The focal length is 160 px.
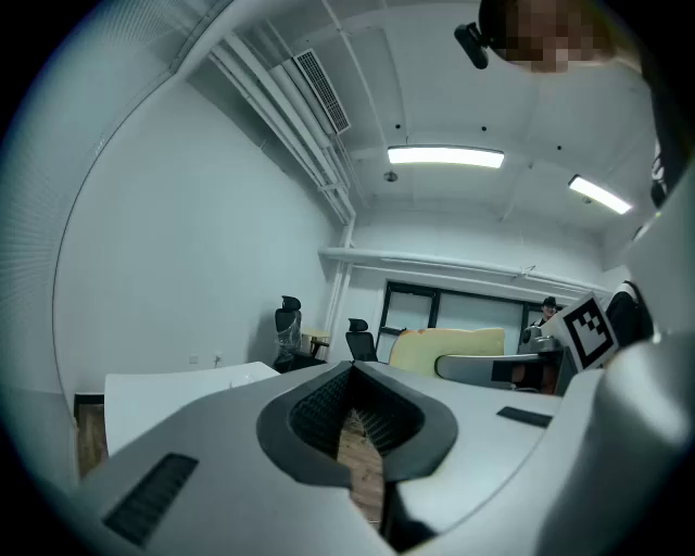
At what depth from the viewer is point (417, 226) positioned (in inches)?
109.47

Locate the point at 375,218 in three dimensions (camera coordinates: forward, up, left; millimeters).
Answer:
(3088, 1185, -511)

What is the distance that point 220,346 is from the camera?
1347 mm

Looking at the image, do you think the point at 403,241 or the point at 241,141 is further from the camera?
the point at 403,241

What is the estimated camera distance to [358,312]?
2.852 meters

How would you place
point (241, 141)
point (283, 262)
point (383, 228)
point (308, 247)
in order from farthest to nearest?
point (383, 228), point (308, 247), point (283, 262), point (241, 141)

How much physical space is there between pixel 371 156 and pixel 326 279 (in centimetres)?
226.5

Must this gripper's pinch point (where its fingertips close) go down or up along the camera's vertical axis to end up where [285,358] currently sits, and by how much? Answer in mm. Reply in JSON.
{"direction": "down", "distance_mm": 805}

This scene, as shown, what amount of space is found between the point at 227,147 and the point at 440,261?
110.38 inches

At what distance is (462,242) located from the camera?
2460 mm

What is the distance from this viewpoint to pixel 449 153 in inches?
50.17

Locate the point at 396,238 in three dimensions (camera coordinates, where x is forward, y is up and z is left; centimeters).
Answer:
(284.8, 73.5, -86.1)

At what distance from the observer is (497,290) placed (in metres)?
2.242

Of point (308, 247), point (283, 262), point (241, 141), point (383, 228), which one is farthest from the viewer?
point (383, 228)

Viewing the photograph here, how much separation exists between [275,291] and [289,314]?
1.355 ft

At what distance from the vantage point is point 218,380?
57.4 cm

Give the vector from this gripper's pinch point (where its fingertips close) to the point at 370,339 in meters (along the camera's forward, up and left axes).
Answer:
(2.032, -0.771, -0.286)

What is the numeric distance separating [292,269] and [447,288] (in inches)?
100.48

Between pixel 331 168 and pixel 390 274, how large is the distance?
1.912 m

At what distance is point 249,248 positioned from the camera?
5.314 ft

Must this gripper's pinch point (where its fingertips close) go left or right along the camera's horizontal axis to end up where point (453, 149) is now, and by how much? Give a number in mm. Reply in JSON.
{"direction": "right", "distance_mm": 1020}

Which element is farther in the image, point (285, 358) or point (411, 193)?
point (411, 193)

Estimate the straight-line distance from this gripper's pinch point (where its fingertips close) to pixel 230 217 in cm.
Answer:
184.6

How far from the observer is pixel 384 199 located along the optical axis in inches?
122.22

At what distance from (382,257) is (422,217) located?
4.173 ft

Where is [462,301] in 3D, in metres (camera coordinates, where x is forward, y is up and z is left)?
(2.508, -0.390, -1.959)
